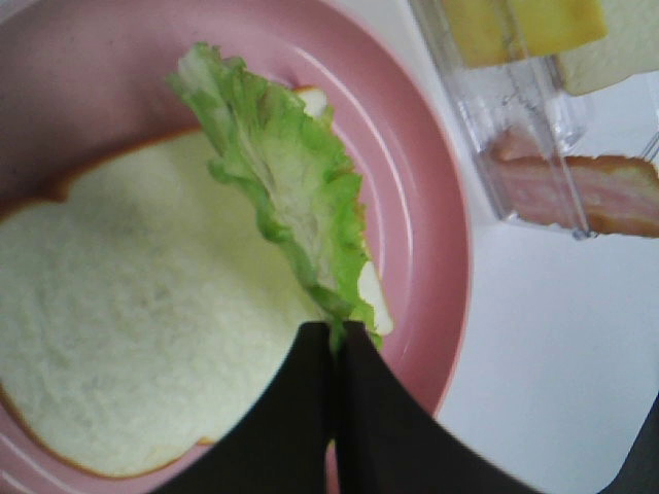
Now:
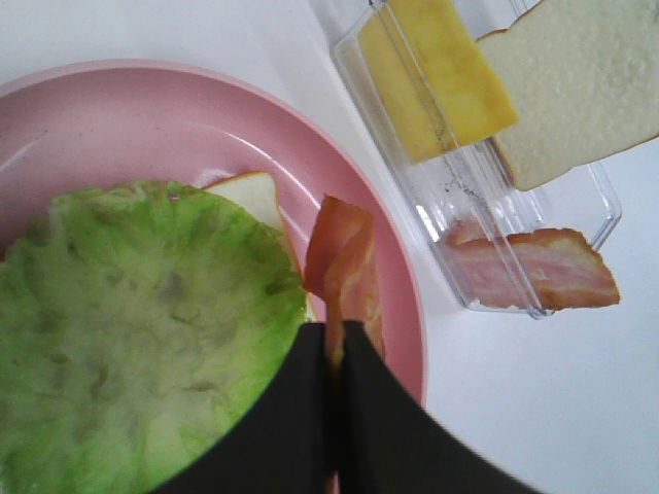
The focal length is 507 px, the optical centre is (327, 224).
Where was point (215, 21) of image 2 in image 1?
out of view
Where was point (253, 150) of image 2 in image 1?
[304, 58]
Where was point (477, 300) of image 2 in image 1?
[514, 213]
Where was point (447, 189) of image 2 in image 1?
[504, 102]
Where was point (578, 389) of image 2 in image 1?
[594, 296]
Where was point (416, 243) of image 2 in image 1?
[460, 154]
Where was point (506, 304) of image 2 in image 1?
[548, 222]
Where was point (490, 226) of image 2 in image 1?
[548, 146]
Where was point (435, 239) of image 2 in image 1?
[478, 149]
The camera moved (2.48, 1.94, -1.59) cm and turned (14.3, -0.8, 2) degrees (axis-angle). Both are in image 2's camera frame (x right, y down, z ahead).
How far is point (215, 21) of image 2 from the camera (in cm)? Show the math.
Same point in image 1: out of view, so can't triangulate
Depth ≈ 24.5 cm
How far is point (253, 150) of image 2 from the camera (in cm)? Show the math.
Same point in image 1: (304, 58)
Lens distortion: small
Without the rotation = (304, 58) rotated by (-14.3, 0.8, -2) degrees = (309, 191)
Disparity in x = 309 − 253 = 56 px
Pixels from centre = 309 − 327 = -18 px
Depth = (focal length × move right − pixels from centre × move ahead) / disparity = (507 × 2.48 − (-18) × (-1.59)) / 56 = (1257.36 − 28.62) / 56 = 1228.74 / 56 = 21.9 cm
